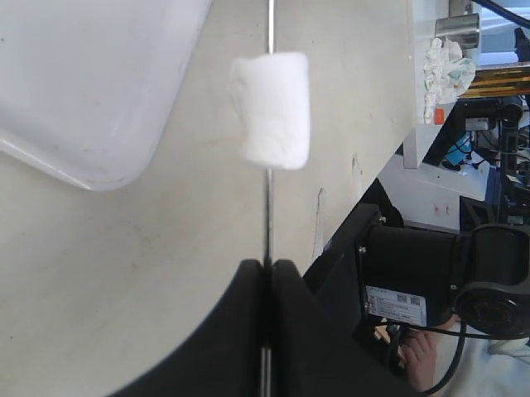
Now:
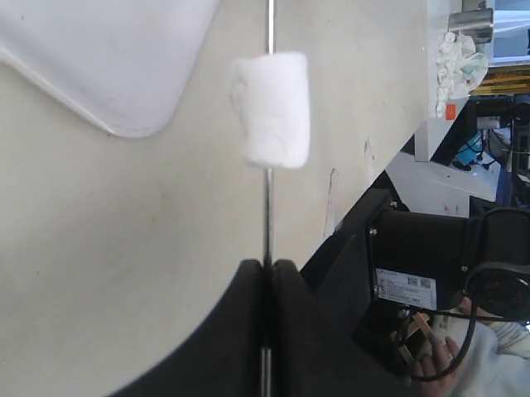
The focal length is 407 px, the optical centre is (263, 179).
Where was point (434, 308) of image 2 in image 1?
[424, 324]
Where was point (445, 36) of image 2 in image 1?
[433, 43]
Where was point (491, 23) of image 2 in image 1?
[477, 28]
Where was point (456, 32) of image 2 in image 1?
[443, 38]
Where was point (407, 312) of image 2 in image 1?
[397, 327]
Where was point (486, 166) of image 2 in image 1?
[475, 166]
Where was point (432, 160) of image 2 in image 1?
[423, 161]
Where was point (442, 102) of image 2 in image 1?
[430, 108]
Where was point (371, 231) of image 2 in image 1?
[360, 250]
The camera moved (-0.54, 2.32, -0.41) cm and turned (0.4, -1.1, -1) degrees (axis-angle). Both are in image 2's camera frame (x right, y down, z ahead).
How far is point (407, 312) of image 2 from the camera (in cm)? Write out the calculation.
In image 1: (397, 327)
Lens distortion: small
Corrected for the turn = (397, 327) rotated by (-0.4, 1.1, 1) degrees = (403, 334)
Parallax in y = 334 - 312 = 22 px
Pixels from centre = 334 - 179 = 155 px
Depth = (focal length * move down - pixels from centre * move ahead) / parallax = (407 * 2.32 - 155 * (-0.41)) / 22 = (944.24 - (-63.55)) / 22 = 1007.79 / 22 = 45.8 cm
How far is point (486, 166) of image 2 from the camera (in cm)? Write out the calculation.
In image 1: (475, 166)
Lens distortion: small
Corrected for the turn = (475, 166) rotated by (-0.4, 1.1, 1) degrees = (485, 173)
Parallax in y = 173 - 166 = 7 px, too small to triangulate
Depth by eye: about 144.7 cm
